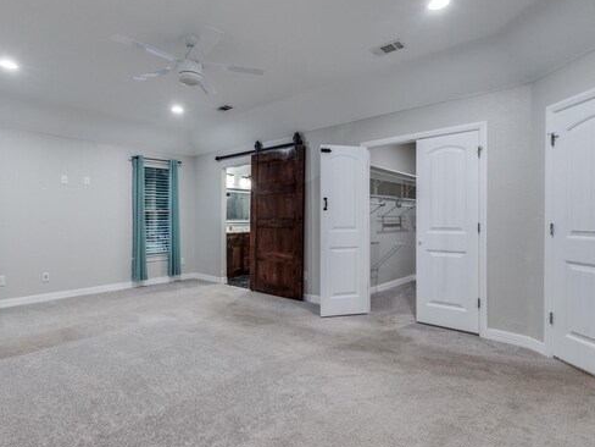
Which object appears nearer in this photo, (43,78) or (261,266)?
(43,78)

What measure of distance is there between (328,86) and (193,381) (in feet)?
11.4

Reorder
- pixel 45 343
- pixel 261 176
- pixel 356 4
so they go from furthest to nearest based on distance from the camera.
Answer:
pixel 261 176 → pixel 45 343 → pixel 356 4

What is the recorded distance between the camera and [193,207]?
22.3ft

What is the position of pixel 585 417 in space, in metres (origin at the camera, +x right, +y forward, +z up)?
(1.69, 2.18, -1.14)

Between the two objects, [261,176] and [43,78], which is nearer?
[43,78]

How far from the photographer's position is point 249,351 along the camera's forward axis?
3.07 metres

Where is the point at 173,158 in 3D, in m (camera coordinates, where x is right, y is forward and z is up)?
(-2.36, 6.44, 1.24)

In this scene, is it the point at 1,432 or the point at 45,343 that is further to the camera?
the point at 45,343

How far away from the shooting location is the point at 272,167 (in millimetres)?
5368

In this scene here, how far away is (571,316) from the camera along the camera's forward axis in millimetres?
2978

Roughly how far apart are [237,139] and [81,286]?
135 inches

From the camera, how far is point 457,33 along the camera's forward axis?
3.09 m

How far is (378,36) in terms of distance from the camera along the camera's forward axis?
10.2ft

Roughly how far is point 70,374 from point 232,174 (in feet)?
18.5

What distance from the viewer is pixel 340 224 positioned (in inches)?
169

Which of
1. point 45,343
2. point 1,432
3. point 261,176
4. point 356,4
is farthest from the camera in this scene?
point 261,176

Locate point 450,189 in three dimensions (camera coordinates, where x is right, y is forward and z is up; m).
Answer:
(1.61, 3.83, 0.36)

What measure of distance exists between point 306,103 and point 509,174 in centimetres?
247

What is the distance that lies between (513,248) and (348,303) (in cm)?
182

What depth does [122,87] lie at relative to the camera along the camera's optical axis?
405 cm

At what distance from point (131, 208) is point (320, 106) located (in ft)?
11.9

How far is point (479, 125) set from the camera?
361 cm
